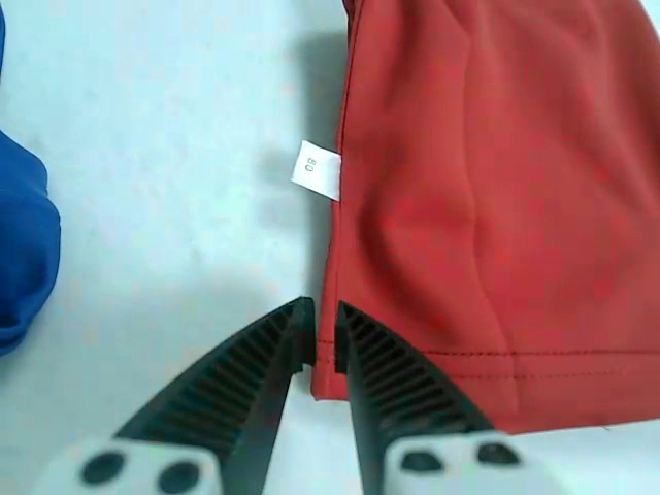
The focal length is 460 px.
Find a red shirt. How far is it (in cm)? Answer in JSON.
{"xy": [496, 205], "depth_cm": 16.1}
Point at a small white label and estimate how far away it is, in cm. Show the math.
Pixel: (316, 170)
Edges: (296, 160), (339, 178)
Size in the image = sqrt((339 - 296)^2 + (178 - 160)^2) = 47 px
True size ≈ 1.5 cm
Depth = focal length * true size / size in the image = 460 * 1.5 / 47 = 14.7 cm
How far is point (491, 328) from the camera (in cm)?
14.4
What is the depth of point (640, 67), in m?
0.183
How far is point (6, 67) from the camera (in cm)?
16.3
